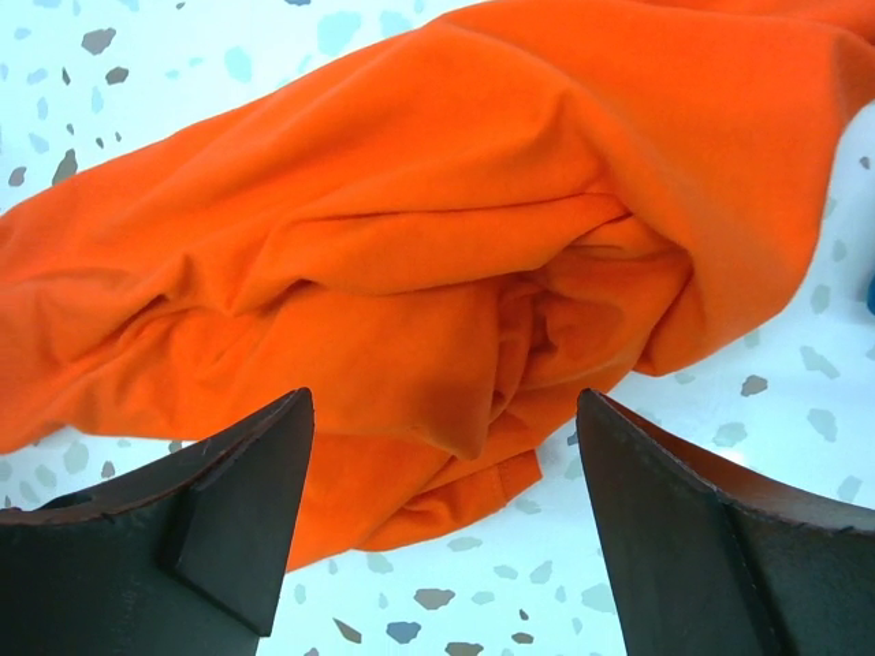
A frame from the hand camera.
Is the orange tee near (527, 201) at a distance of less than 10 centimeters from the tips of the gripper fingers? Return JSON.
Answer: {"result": true}
